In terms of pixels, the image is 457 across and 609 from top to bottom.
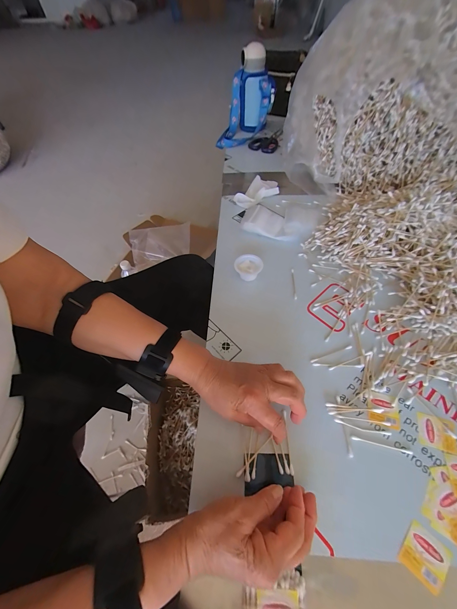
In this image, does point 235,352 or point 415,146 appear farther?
point 415,146

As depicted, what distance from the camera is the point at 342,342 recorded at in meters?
0.38

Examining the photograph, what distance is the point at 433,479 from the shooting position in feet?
0.92

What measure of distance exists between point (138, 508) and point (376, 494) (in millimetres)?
270

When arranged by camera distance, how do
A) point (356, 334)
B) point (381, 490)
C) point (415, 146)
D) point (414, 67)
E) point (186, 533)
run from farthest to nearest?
point (415, 146) > point (414, 67) > point (356, 334) > point (381, 490) > point (186, 533)

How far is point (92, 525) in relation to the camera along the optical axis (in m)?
0.23

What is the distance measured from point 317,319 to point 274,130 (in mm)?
743

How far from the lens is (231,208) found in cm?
60.7

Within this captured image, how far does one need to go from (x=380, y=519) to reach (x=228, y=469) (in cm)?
17.7

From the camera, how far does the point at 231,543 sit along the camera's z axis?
20.2 cm

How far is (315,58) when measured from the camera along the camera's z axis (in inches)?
20.26

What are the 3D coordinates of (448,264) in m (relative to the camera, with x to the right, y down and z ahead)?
(0.375, -0.068, 0.400)

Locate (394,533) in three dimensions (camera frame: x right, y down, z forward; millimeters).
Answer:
(182, 251, 257)

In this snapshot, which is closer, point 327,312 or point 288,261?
point 327,312

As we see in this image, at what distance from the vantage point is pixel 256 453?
30.2 cm

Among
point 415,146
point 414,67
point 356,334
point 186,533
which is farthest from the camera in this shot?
point 415,146

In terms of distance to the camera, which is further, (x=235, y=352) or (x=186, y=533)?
(x=235, y=352)

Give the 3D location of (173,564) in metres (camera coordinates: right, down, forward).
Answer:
(-0.046, 0.219, 0.197)

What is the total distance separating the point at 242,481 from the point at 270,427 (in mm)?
83

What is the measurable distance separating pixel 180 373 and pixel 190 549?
159mm

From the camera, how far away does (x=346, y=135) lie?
0.52m

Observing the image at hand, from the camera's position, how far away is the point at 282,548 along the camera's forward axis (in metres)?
0.21

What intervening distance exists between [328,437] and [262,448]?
9.1cm
